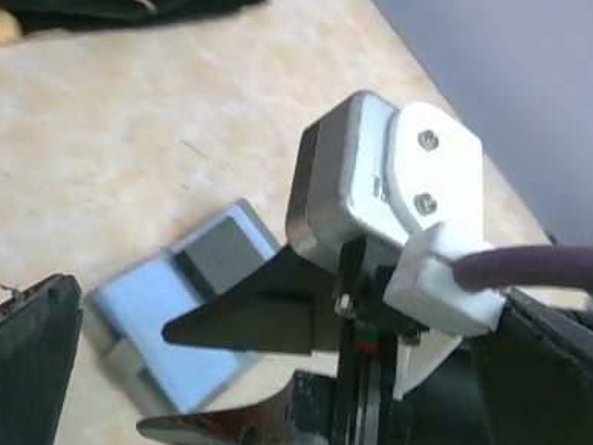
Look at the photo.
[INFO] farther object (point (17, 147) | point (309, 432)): point (17, 147)
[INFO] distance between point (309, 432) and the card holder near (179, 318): 11.7 centimeters
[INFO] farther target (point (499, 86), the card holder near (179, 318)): point (499, 86)
